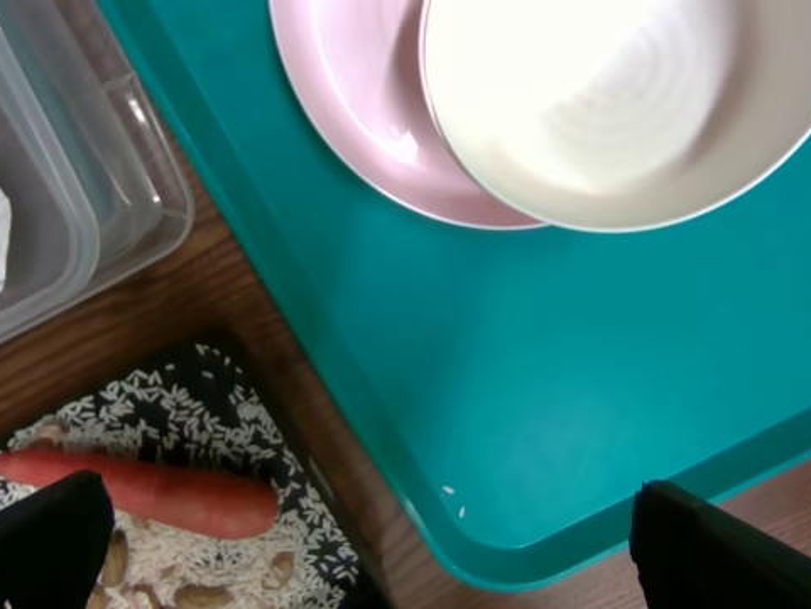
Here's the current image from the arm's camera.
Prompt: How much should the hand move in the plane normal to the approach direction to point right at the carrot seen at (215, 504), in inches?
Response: Move 2.8 inches left and 4.6 inches down.

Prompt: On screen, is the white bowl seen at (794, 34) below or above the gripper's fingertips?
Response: In the camera image, the white bowl seen at (794, 34) is above the gripper's fingertips.

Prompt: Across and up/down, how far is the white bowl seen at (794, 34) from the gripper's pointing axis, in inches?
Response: Move 5.3 inches right and 2.9 inches up.

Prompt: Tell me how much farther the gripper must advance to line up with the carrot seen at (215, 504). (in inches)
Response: That'd be 4.4 inches.

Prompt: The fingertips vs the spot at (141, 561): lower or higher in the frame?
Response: In the frame, the fingertips appear higher than the spot at (141, 561).

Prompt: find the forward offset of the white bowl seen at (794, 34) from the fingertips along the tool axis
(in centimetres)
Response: Around 12.3 centimetres to go.

